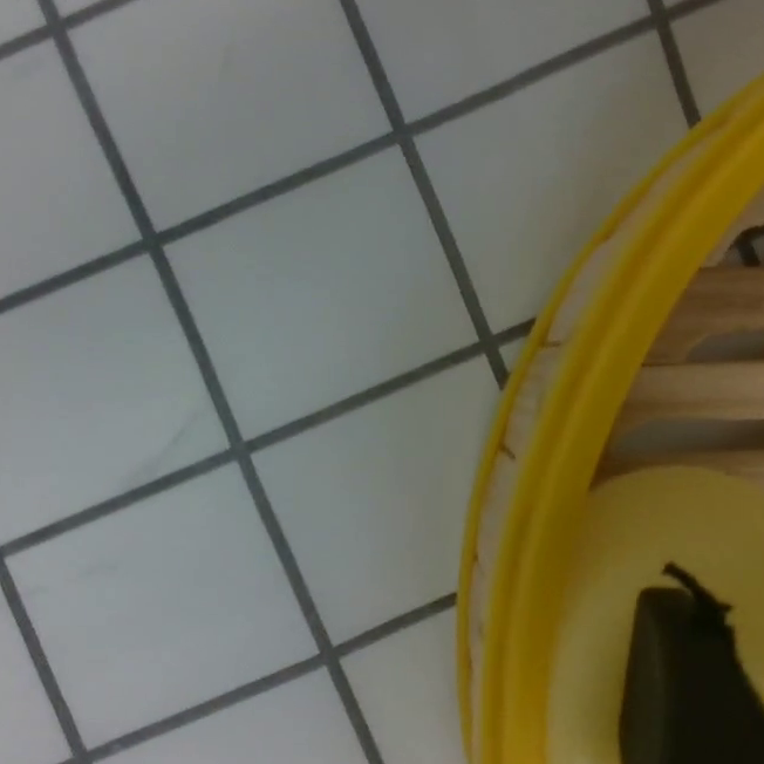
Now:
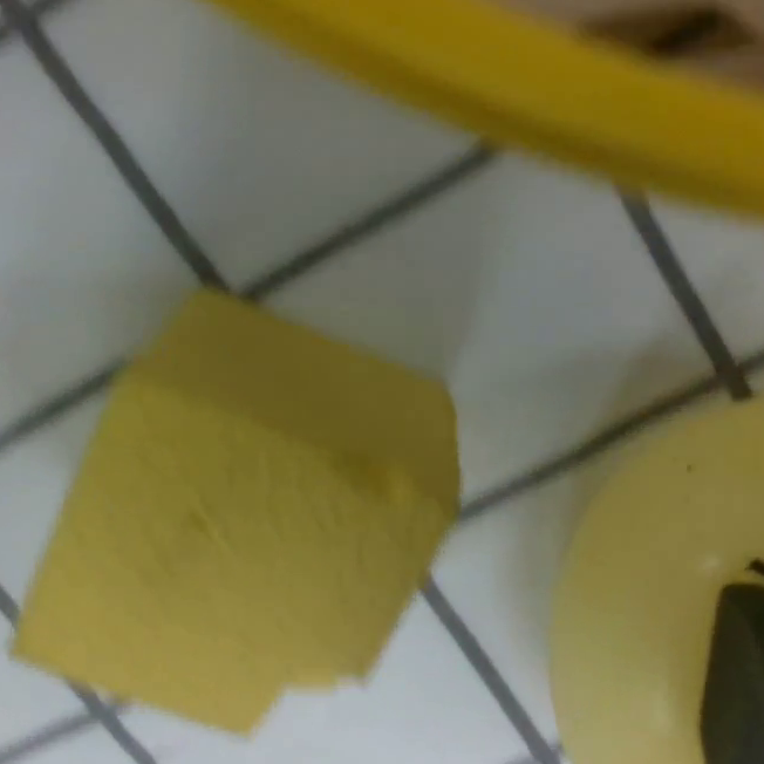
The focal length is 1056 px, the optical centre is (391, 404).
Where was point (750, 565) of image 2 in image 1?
moved
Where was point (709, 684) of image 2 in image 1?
on the gripper
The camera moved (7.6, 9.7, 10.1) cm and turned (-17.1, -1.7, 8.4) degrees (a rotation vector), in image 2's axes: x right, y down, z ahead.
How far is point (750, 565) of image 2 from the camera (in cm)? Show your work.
Same point in image 1: it moved, so can't triangulate
Depth ≈ 11.1 cm
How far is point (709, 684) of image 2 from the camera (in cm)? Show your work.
Same point in image 1: it moves with the camera, so can't triangulate
Depth ≈ 11.4 cm
